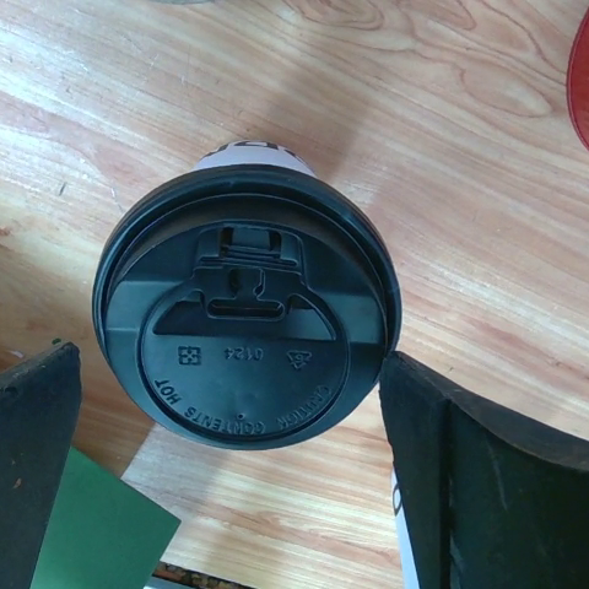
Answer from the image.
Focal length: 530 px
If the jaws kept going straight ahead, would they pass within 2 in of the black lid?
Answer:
Yes.
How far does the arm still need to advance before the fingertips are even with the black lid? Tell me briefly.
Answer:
0.2 in.
